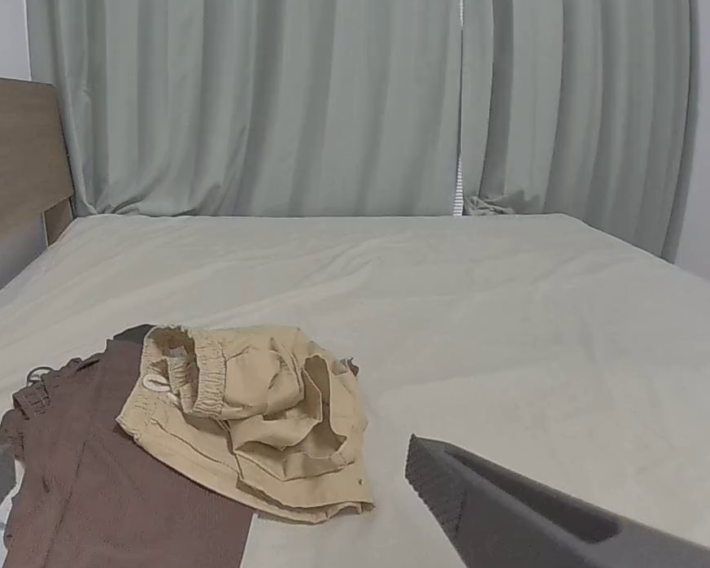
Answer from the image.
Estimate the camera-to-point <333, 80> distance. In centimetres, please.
134 cm.
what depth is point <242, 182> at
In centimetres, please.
142 cm.
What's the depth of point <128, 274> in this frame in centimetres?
85 cm.
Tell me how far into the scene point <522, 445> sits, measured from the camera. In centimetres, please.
54 cm.
